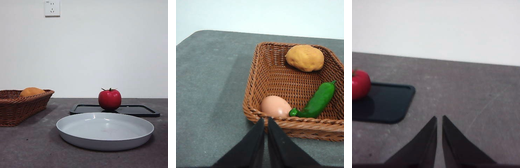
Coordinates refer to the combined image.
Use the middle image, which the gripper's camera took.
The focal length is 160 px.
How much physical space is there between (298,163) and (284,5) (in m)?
0.686

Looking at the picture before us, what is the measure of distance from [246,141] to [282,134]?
0.070 feet

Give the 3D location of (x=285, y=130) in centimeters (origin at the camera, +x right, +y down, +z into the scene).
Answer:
(3.7, 6.8, 22.9)

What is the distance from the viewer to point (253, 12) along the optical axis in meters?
0.668

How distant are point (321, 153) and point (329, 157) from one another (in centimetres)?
1.3

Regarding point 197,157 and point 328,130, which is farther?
point 197,157

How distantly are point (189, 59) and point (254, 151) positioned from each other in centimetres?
43.7

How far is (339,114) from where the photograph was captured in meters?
0.280

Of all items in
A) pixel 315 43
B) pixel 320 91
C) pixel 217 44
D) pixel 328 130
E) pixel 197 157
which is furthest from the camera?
pixel 315 43

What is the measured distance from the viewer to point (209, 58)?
47.3 cm

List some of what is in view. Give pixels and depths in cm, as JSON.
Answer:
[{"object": "wicker basket", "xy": [257, 80], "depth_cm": 28.8}]

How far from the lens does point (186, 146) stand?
23.1 centimetres

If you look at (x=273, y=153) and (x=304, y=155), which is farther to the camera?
(x=273, y=153)

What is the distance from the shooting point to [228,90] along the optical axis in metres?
0.345

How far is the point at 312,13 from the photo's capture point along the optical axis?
2.174ft

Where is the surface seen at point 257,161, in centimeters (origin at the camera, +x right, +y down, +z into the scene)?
(-0.2, 4.2, 8.7)

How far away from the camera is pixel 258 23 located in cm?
69.2

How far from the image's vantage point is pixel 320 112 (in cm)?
26.0
